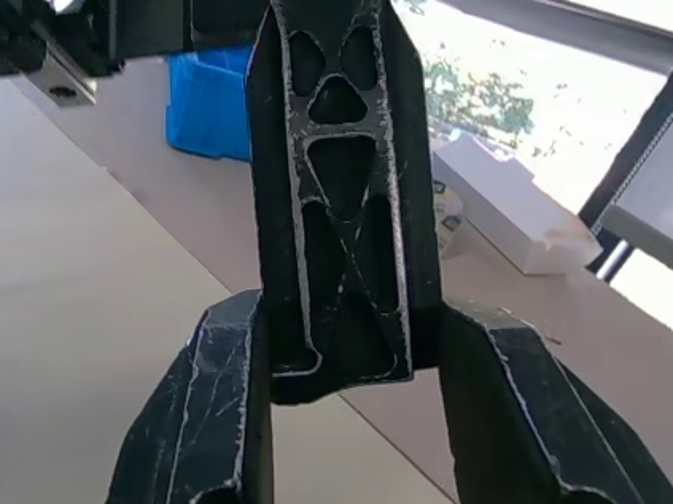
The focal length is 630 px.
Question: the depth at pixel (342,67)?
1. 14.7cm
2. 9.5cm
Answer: 2

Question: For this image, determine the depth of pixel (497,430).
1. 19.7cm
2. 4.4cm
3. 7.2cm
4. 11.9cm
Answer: 3

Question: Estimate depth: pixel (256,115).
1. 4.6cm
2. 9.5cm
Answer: 2

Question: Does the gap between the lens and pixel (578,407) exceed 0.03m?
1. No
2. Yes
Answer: 2

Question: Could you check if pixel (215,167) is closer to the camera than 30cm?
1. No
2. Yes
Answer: 1

